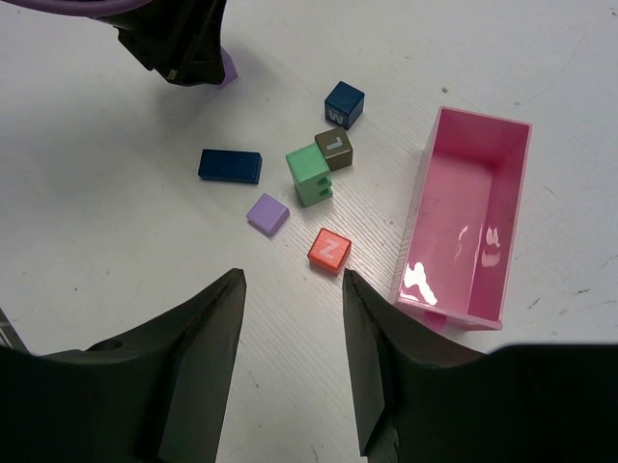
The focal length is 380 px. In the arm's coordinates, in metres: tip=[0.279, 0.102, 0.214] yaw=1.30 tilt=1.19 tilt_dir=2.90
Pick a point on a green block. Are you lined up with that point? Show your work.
Green block: at (307, 166)
Where the gripper would land if it went straight down: (318, 322)
Gap right in the image: about -0.006 m
Gap up in the image: about 0.124 m
Image right, in the arm's axes = (cos(yaw), sin(yaw)) = (cos(1.30), sin(1.30)) = (0.267, 0.964)
Image up, in the arm's axes = (-sin(yaw), cos(yaw)) = (-0.964, 0.267)
Move = gap right * image right + gap up * image up = -0.006 * (0.267, 0.964) + 0.124 * (-0.964, 0.267) = (-0.121, 0.027) m
New position = tip + move = (0.279, 0.102) + (-0.121, 0.027) = (0.158, 0.129) m
Distance to move = sqrt((-0.121)^2 + 0.027^2) = 0.124 m
Lined up (within 0.02 m)? 0.124 >= 0.02, so no
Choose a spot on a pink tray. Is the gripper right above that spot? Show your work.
Pink tray: at (451, 274)
Where the gripper would land if it went straight down: (318, 322)
Gap right in the image: about 0.121 m
Gap up in the image: about 0.042 m
Image right, in the arm's axes = (cos(yaw), sin(yaw)) = (cos(1.30), sin(1.30)) = (0.267, 0.964)
Image up, in the arm's axes = (-sin(yaw), cos(yaw)) = (-0.964, 0.267)
Move = gap right * image right + gap up * image up = 0.121 * (0.267, 0.964) + 0.042 * (-0.964, 0.267) = (-0.008, 0.128) m
New position = tip + move = (0.279, 0.102) + (-0.008, 0.128) = (0.271, 0.230) m
Distance to move = sqrt((-0.008)^2 + 0.128^2) = 0.128 m
Lined up (within 0.02 m)? 0.128 >= 0.02, so no
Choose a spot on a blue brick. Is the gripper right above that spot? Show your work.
Blue brick: at (344, 103)
Where the gripper would land if it went straight down: (318, 322)
Gap right in the image: about 0.027 m
Gap up in the image: about 0.205 m
Image right, in the arm's axes = (cos(yaw), sin(yaw)) = (cos(1.30), sin(1.30)) = (0.267, 0.964)
Image up, in the arm's axes = (-sin(yaw), cos(yaw)) = (-0.964, 0.267)
Move = gap right * image right + gap up * image up = 0.027 * (0.267, 0.964) + 0.205 * (-0.964, 0.267) = (-0.190, 0.081) m
New position = tip + move = (0.279, 0.102) + (-0.190, 0.081) = (0.089, 0.183) m
Distance to move = sqrt((-0.190)^2 + 0.081^2) = 0.207 m
Lined up (within 0.02 m)? 0.207 >= 0.02, so no
